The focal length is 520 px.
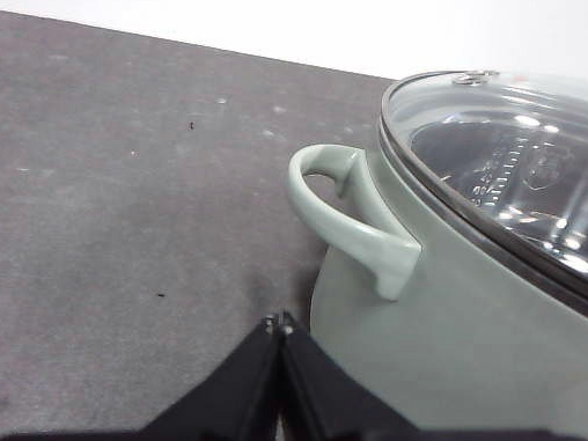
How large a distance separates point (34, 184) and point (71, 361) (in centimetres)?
16.7

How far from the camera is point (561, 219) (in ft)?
1.103

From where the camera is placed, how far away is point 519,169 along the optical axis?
321 mm

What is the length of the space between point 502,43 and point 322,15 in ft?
0.916

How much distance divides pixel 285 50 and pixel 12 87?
15.38 inches

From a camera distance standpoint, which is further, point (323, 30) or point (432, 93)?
point (323, 30)

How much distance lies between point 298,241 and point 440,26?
0.536 meters

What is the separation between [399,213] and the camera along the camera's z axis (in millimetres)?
186

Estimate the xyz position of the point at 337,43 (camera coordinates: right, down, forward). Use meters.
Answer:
(0.063, -0.257, 0.769)

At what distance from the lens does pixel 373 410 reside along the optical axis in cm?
8.5

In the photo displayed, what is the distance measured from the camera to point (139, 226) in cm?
35.4

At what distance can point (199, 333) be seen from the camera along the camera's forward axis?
285 millimetres

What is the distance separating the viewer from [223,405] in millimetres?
86

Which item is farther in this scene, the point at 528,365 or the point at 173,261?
the point at 173,261

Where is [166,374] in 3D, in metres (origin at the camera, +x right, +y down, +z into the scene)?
(-0.063, 0.076, 0.258)

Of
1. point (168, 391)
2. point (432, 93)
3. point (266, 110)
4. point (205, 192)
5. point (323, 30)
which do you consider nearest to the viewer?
point (168, 391)

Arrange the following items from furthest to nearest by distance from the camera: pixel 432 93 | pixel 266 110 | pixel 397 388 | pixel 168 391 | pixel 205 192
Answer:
pixel 266 110 > pixel 205 192 > pixel 432 93 > pixel 168 391 > pixel 397 388

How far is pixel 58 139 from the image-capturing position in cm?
42.9

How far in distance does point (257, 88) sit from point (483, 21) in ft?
1.221

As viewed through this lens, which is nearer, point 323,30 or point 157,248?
point 157,248

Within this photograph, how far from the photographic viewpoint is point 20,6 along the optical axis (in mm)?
680

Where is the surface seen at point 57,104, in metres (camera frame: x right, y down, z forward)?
(-0.219, -0.107, 0.483)

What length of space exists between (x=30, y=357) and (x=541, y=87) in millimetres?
311
